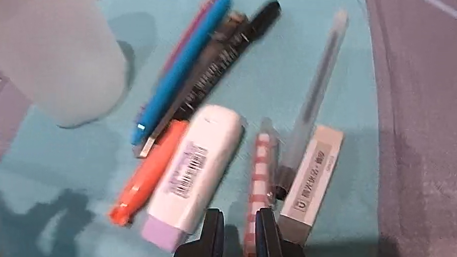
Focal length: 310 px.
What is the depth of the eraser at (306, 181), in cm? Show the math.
Physical size ~ 1.6 cm
Endpoints: (295, 177), (326, 190)
Size in the image = sqrt((326 - 295)**2 + (190 - 177)**2) = 34 px
Depth = focal length * physical size / size in the image = 310 * 1.6 / 34 = 14.6 cm
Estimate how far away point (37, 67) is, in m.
0.14
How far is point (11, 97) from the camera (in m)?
0.22
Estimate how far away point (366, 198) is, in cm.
14.6
